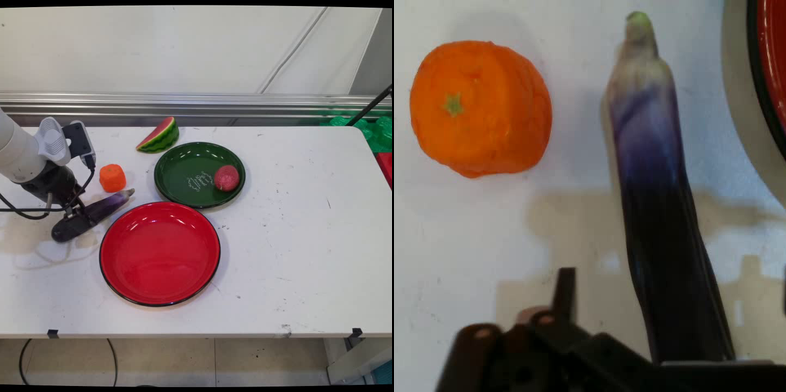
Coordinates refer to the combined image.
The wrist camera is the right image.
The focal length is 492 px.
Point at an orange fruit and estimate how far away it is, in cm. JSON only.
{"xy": [482, 106], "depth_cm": 21.0}
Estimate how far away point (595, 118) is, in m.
0.254
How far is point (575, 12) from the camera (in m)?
0.257
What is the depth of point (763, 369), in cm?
10.4
